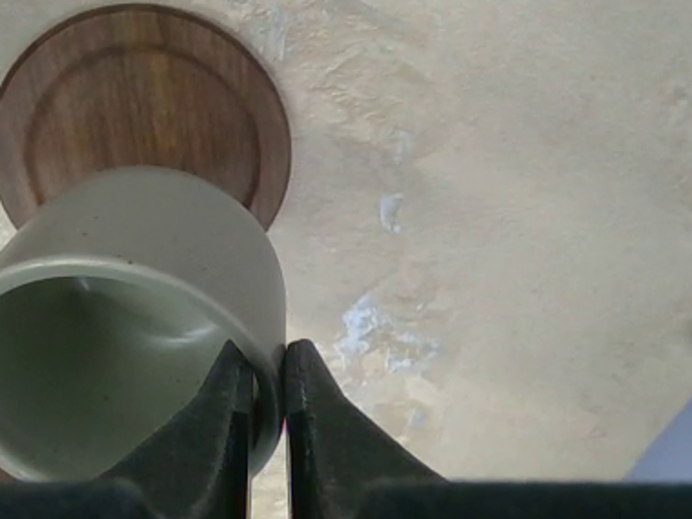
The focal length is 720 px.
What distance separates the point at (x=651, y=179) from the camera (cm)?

26.4

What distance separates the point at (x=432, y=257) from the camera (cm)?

25.7

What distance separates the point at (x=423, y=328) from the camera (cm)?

27.0

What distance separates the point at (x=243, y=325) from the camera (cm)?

12.5

